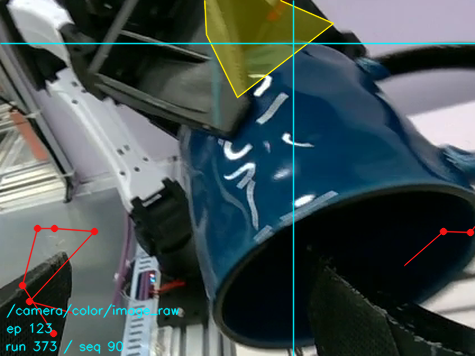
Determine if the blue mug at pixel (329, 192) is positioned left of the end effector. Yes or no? no
